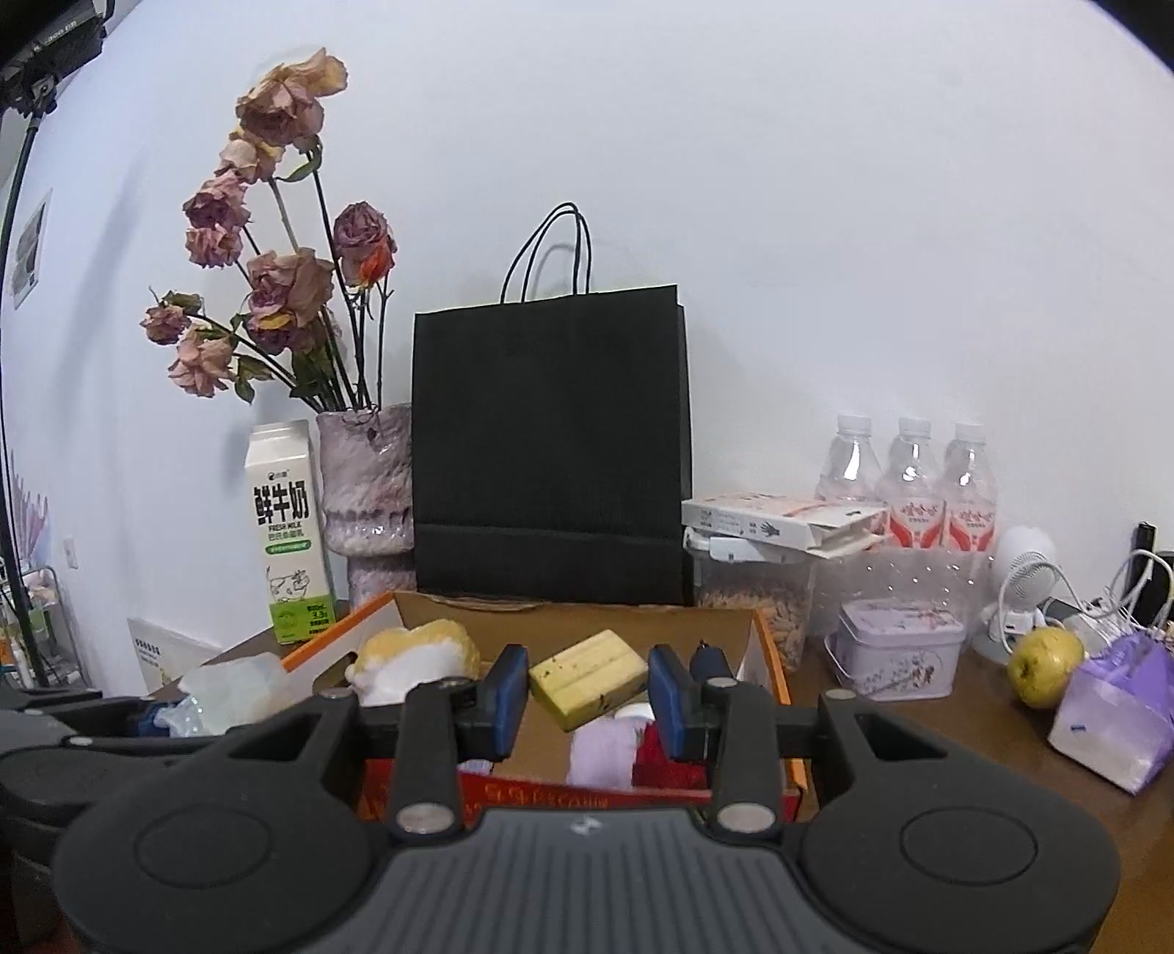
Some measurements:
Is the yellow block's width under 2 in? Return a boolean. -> True
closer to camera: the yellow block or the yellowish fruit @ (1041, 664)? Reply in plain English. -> Between the yellow block and the yellowish fruit @ (1041, 664), the lens is nearest to the yellow block.
